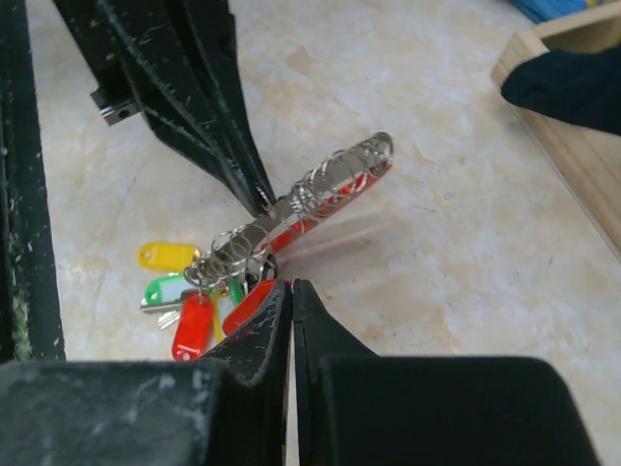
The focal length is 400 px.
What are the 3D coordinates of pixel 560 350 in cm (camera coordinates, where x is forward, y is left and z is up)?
(28.1, -17.7, -8.3)

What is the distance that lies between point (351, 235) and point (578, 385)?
0.616 feet

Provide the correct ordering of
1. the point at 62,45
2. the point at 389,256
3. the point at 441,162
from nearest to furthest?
the point at 389,256 < the point at 441,162 < the point at 62,45

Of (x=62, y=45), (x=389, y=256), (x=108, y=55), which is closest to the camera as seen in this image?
(x=108, y=55)

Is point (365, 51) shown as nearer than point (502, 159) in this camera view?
No

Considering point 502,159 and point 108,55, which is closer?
point 108,55

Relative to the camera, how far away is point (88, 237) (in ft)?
0.997

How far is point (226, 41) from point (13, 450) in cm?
17.4

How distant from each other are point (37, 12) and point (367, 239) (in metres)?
0.403

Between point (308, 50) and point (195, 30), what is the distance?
24.7 cm

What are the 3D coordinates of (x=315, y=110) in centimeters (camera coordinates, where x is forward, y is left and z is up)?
(35.6, -0.4, 10.9)

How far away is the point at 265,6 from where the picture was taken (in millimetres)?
406

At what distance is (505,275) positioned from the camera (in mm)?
301

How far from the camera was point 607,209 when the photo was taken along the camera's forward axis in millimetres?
304

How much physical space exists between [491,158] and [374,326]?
180 millimetres

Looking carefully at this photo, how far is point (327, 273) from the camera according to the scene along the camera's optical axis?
29.8 centimetres

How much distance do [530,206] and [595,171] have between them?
0.050m

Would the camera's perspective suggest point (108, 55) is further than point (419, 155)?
No

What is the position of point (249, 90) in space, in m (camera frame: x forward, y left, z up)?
(0.363, 0.056, 0.131)

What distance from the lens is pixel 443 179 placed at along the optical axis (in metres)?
0.332

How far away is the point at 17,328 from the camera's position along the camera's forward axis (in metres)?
0.290

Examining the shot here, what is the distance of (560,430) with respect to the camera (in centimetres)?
3.3

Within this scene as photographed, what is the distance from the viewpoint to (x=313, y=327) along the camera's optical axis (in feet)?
0.322
